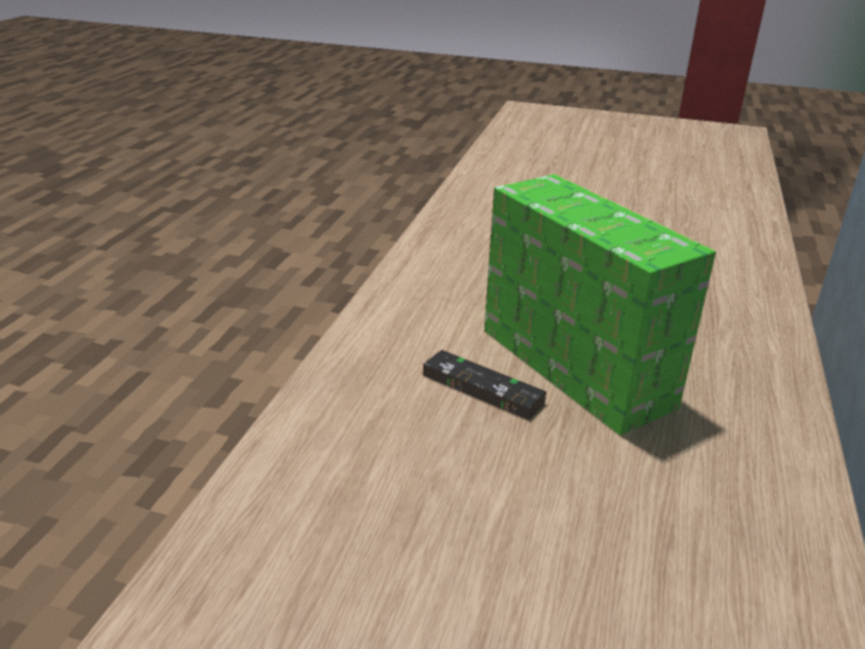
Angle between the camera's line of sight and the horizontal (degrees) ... 31 deg
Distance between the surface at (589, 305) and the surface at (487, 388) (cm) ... 12.4 cm
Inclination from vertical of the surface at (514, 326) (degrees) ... 0 deg
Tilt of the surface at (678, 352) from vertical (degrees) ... 0 deg
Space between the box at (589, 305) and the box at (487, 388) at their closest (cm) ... 2.6 cm
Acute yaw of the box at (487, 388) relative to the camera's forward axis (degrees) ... 56 deg
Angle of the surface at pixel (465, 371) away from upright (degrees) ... 90 deg
